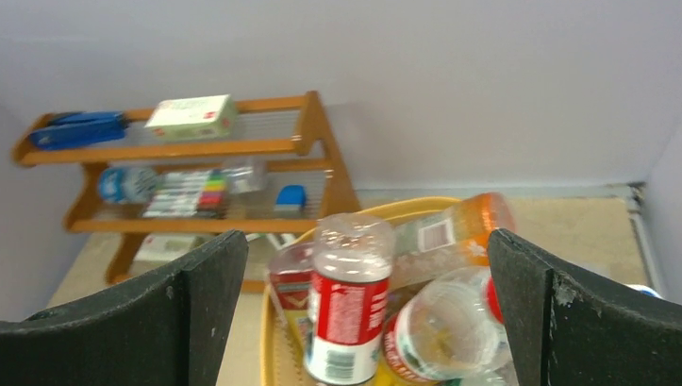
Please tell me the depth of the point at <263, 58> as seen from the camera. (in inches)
around 24.3 inches
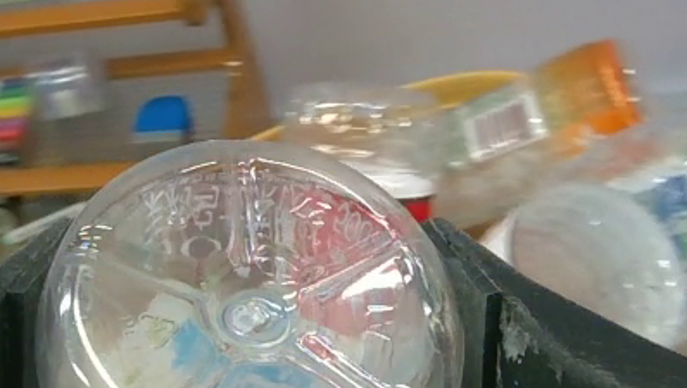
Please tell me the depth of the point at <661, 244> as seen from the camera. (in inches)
around 10.2 inches
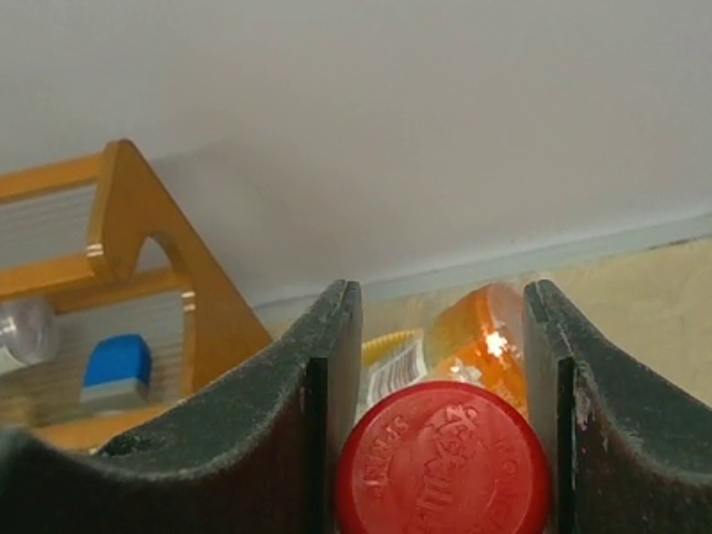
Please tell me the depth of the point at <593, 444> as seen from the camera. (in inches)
around 3.1 inches
